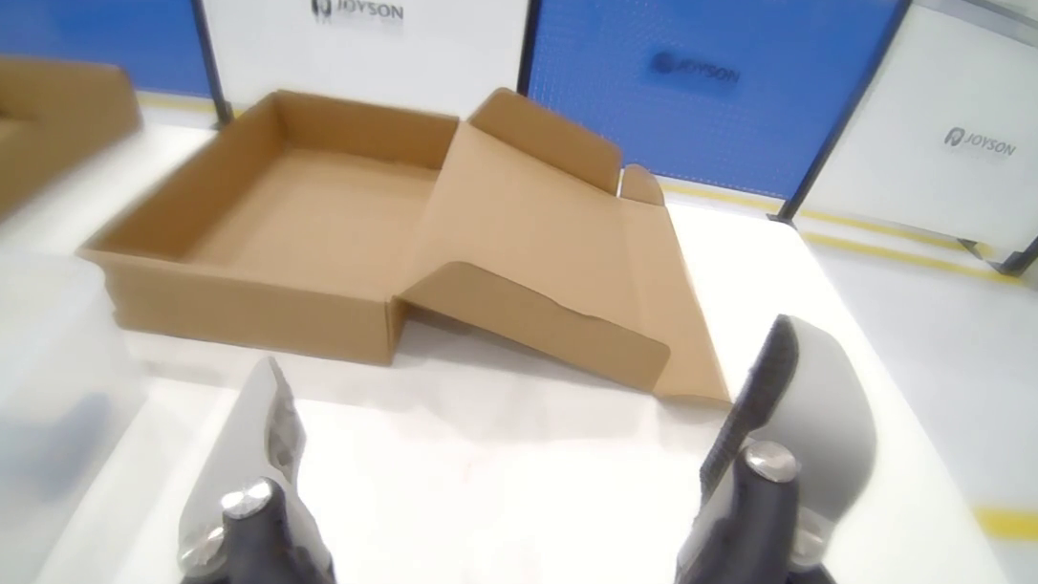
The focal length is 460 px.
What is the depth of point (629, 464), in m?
0.315
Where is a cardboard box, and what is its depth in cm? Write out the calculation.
Pixel: (316, 218)
Endpoints: (154, 193), (680, 254)
Span in pixels = √((680 - 154)² + (254 - 193)²) = 530 px
Actual span ≈ 48.9 cm
Depth = focal length · actual span / span in pixels = 460 · 48.9 / 530 = 42.4 cm
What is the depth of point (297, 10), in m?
1.986
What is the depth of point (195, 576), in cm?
7.5
